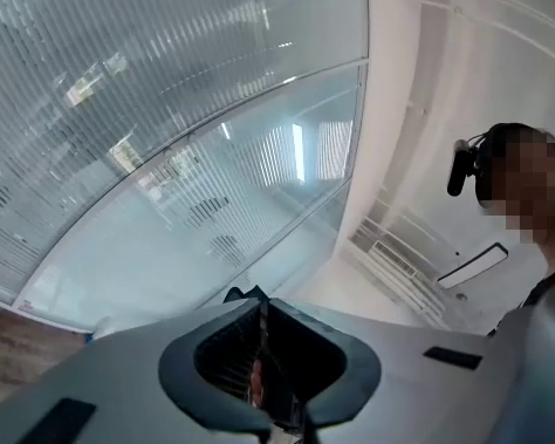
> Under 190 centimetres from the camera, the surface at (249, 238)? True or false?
True
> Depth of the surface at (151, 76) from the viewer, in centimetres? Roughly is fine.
33 centimetres
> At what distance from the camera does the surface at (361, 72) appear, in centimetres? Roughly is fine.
82 centimetres
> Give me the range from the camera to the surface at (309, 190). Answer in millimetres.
1248 millimetres
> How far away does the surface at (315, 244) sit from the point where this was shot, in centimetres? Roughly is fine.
214 centimetres
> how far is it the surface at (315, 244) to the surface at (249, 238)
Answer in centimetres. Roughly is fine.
122 centimetres
